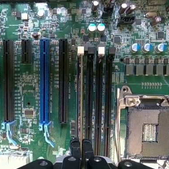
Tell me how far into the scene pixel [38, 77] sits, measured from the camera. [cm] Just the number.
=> 19.2
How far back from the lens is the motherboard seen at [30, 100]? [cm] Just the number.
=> 19.1
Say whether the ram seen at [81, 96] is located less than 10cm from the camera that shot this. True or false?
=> False.
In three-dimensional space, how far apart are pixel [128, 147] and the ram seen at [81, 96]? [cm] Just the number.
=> 7.8
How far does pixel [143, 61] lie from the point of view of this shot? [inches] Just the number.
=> 7.8
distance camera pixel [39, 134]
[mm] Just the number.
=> 192
